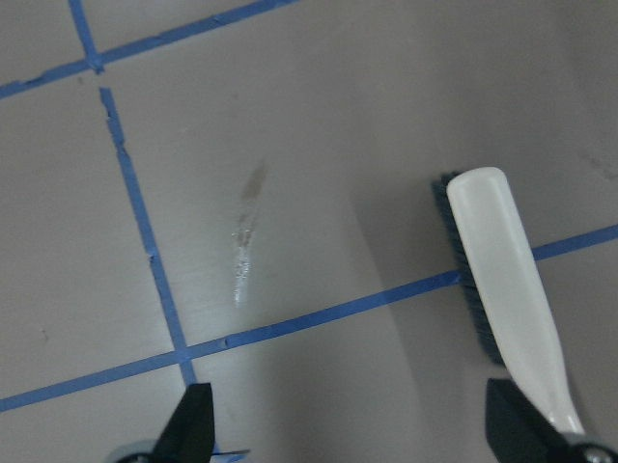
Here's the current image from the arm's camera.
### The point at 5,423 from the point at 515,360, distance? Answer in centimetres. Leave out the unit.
38.7

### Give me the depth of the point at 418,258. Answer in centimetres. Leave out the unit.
34.0

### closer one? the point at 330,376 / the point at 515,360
point at 515,360

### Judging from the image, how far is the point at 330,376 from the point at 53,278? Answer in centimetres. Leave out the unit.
23.1

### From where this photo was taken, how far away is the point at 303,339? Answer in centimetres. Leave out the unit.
34.4

